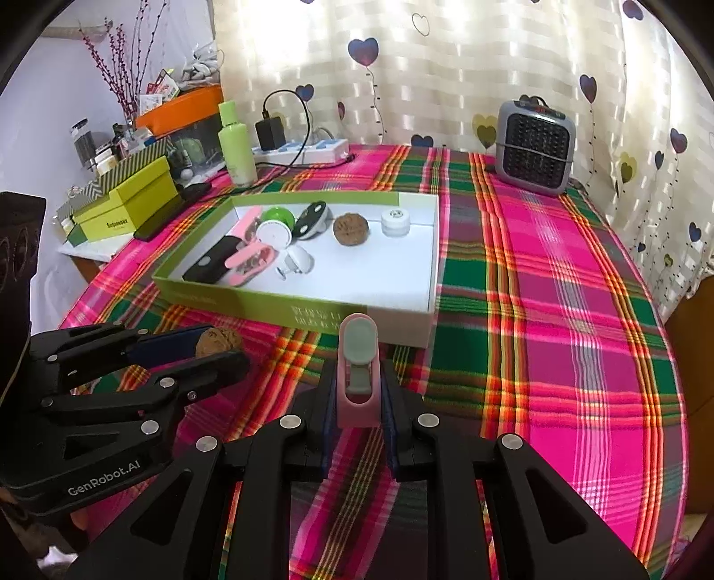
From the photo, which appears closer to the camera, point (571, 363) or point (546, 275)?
point (571, 363)

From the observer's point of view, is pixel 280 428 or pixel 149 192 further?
pixel 149 192

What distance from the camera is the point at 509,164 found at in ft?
1.007

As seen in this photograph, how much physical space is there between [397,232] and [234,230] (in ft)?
0.543

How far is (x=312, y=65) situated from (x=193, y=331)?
600 mm

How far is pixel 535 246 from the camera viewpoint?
23.2cm

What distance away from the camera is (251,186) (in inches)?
15.97

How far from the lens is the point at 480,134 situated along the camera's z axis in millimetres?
444

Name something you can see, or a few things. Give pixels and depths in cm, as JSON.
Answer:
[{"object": "walnut", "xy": [219, 340], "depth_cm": 13.0}]

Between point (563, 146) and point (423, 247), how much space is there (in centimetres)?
26.9

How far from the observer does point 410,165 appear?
15.50 inches

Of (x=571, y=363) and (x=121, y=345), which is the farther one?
(x=571, y=363)

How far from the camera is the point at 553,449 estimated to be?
110 mm

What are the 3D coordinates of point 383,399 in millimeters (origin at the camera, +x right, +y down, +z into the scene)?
(11, 37, 96)

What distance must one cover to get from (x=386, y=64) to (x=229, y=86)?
362 millimetres

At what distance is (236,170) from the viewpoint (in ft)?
1.255

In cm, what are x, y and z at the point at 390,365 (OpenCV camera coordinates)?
(1.5, 2.7, 11.2)

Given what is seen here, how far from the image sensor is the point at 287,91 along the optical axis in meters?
0.484
